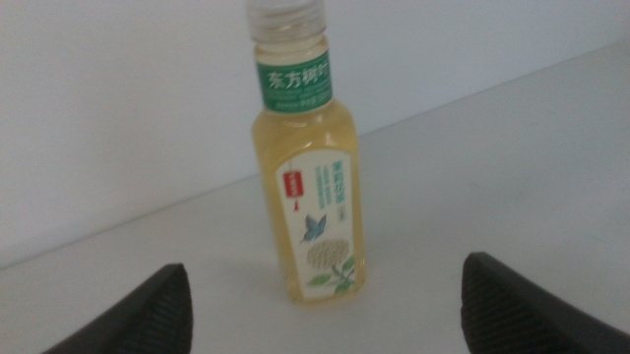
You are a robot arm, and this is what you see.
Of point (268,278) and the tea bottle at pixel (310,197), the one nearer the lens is the tea bottle at pixel (310,197).
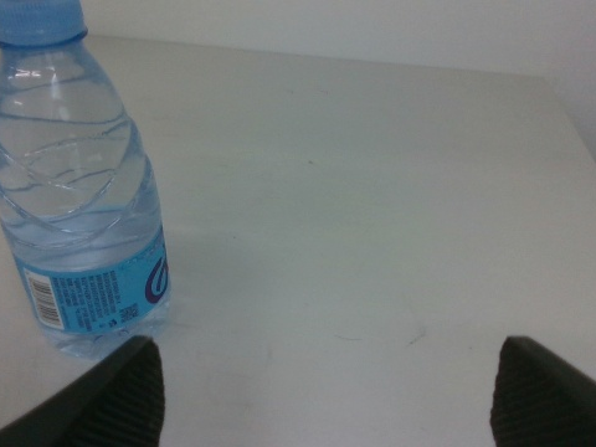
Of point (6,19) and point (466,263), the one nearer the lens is point (6,19).
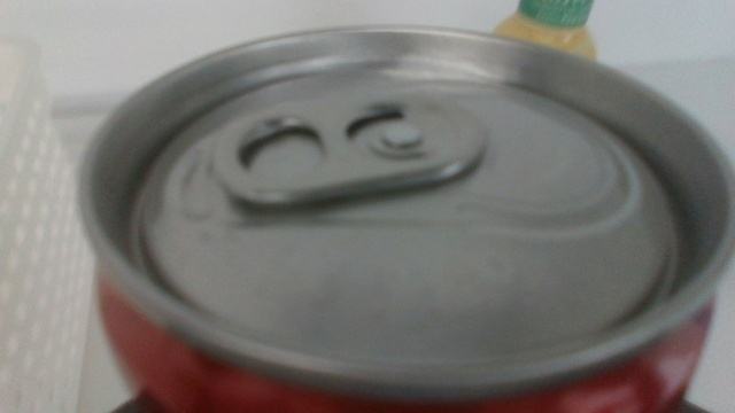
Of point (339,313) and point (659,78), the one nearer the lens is point (339,313).
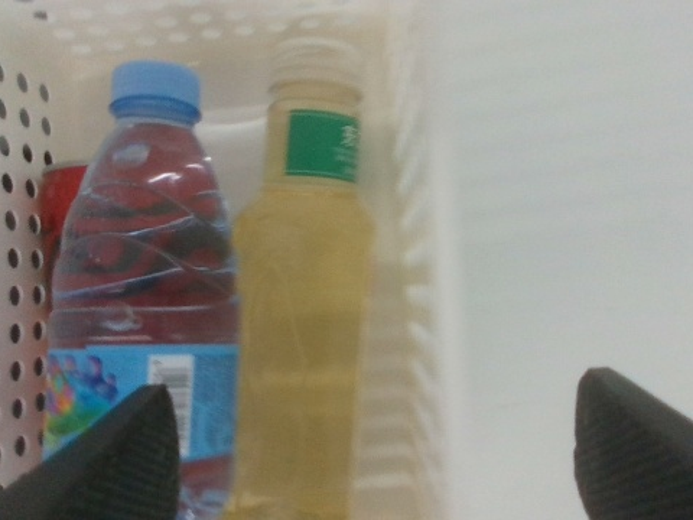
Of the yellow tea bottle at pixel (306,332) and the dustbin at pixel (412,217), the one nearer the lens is the yellow tea bottle.
